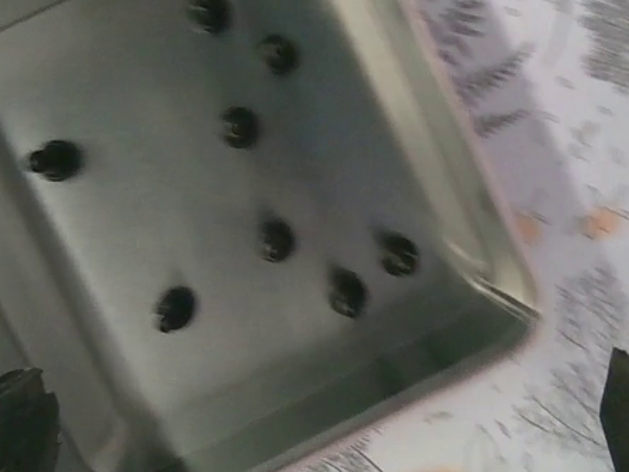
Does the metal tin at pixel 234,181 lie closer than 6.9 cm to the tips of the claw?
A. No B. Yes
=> A. No
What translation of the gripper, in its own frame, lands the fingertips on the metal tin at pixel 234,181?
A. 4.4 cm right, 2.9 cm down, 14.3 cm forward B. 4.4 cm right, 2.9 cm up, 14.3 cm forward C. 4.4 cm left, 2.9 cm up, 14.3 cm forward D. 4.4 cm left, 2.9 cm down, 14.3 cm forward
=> D. 4.4 cm left, 2.9 cm down, 14.3 cm forward
